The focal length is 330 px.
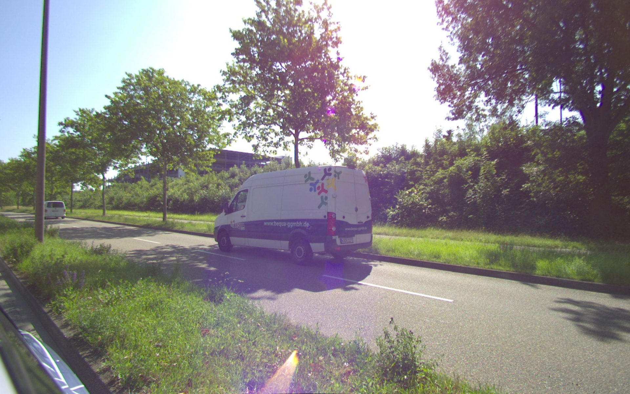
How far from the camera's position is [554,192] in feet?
53.0

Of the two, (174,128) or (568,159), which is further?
(174,128)

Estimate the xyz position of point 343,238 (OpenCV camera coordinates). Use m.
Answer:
(0.79, 0.98, 7.82)

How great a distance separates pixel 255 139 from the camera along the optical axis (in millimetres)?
16985

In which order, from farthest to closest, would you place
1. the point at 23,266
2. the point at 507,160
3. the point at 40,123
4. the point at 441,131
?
the point at 441,131, the point at 507,160, the point at 40,123, the point at 23,266

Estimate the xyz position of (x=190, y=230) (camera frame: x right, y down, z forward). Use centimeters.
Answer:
(-681, 194, 1863)

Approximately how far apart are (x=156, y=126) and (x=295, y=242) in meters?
22.1

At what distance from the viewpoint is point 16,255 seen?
682 cm

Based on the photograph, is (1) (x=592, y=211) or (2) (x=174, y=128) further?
(2) (x=174, y=128)

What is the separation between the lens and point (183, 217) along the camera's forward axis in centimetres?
3724

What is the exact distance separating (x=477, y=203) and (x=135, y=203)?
55477mm

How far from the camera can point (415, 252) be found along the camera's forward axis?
32.4ft

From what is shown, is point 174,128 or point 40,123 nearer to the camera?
point 40,123

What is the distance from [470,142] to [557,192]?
10584 millimetres

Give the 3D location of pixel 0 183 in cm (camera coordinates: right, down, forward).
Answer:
(-6899, -266, 7289)

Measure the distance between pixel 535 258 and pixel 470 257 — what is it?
1466 millimetres

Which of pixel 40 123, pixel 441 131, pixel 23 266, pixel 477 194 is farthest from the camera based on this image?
pixel 441 131

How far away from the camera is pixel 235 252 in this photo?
10.5 m

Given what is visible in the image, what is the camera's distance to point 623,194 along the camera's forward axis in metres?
16.8

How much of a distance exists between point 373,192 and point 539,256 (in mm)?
4736

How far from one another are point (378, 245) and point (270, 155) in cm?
1150

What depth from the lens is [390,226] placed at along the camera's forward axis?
846cm

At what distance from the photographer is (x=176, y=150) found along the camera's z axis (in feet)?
74.9
